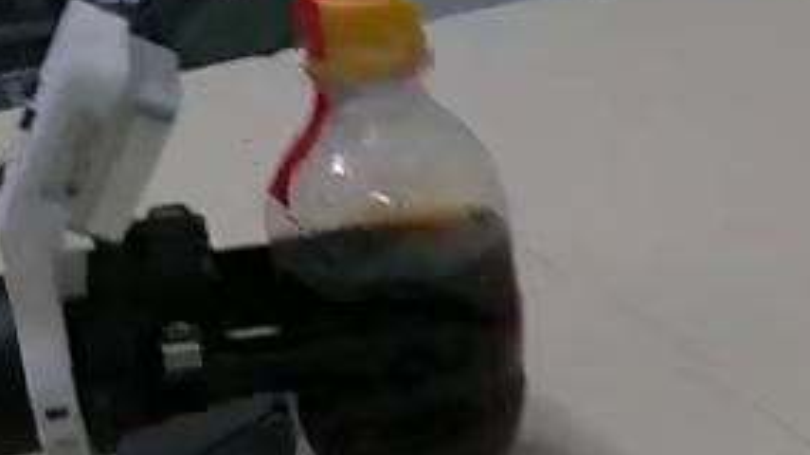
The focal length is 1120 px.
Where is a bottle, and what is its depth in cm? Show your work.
Location: (390, 194)
Edges: (277, 261), (511, 230)
Size in the image = sqrt((511 - 277)**2 + (261 - 230)**2) = 236 px
Actual size ~ 6.5 cm
Distance from the camera = focal length * actual size / size in the image = 1120 * 6.5 / 236 = 30.8 cm
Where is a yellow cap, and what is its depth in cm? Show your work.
Location: (359, 24)
Edges: (301, 36), (419, 16)
Size in the image = sqrt((419 - 301)**2 + (36 - 16)**2) = 120 px
Actual size ~ 3.1 cm
Distance from the camera = focal length * actual size / size in the image = 1120 * 3.1 / 120 = 28.9 cm
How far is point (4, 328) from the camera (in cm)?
27.9
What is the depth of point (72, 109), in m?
0.26
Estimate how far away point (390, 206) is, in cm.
28.9
